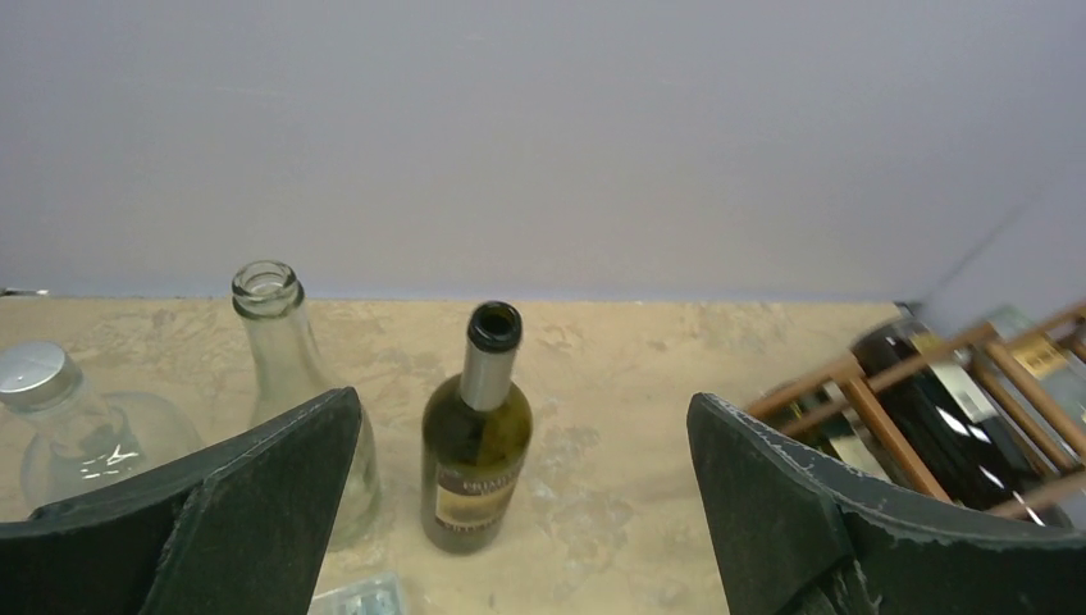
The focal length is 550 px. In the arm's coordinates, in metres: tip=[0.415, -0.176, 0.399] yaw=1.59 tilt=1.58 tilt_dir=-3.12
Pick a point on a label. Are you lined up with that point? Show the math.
Label: pixel (473, 499)
Spot straight below the gripper: below the picture
Error right in the picture ≈ -0.001 m
Error up in the picture ≈ 0.077 m
Picture right, in the arm's axes = (cos(yaw), sin(yaw)) = (cos(1.59), sin(1.59)) = (-0.019, 1.000)
Picture up, in the arm's axes = (-sin(yaw), cos(yaw)) = (-1.000, -0.019)
Move = error right * picture right + error up * picture up = -0.001 * (-0.019, 1.000) + 0.077 * (-1.000, -0.019) = (-0.077, -0.002) m
Goal = tip + move = (0.415, -0.176) + (-0.077, -0.002) = (0.338, -0.178) m
Distance to move = sqrt((-0.077)^2 + (-0.002)^2) = 0.077 m
Lined up (within 0.02 m)? 0.077 >= 0.02, so no
